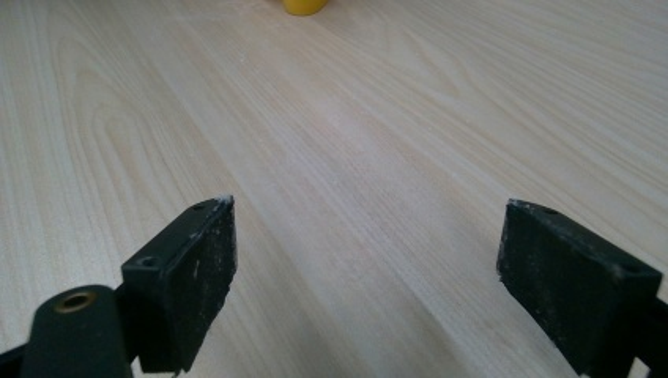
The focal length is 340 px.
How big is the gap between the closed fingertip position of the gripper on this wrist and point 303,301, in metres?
0.043

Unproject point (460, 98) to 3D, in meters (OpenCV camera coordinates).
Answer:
(0.072, -0.051, 0.192)

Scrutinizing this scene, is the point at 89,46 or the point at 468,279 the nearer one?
the point at 468,279

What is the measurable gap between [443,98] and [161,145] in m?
0.151

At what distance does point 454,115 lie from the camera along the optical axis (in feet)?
0.603

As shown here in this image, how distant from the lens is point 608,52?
0.218m

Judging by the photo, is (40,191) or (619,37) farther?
(619,37)

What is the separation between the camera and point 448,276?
0.134m

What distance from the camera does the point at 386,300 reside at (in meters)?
0.128

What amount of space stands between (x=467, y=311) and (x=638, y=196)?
0.104 m

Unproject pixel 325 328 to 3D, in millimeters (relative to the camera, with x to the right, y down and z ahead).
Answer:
(-3, 50, 122)

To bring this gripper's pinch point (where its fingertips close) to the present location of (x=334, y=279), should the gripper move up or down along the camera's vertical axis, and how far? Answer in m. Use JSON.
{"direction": "down", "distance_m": 0.029}

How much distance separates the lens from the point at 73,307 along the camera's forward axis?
58mm

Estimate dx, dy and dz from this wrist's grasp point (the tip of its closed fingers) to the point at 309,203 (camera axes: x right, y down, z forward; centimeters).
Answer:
(-1.9, 0.0, 3.9)

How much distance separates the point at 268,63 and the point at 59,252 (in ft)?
0.468

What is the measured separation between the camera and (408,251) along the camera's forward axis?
0.457 feet

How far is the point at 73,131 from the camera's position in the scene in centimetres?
17.4

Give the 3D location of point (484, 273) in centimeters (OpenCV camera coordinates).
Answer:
(6.0, 3.3, 13.5)

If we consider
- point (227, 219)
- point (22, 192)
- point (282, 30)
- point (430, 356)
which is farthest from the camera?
point (282, 30)

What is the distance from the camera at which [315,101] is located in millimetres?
189

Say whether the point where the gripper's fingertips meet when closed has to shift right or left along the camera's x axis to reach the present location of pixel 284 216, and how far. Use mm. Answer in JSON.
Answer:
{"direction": "left", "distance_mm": 30}

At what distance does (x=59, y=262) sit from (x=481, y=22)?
27.7 centimetres

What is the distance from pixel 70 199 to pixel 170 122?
0.058 meters

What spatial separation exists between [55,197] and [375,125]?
0.502ft

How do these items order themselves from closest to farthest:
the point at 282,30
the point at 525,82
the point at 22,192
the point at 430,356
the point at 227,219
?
the point at 227,219, the point at 430,356, the point at 22,192, the point at 525,82, the point at 282,30

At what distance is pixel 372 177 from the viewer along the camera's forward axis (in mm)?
160

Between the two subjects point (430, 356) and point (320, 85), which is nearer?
point (430, 356)
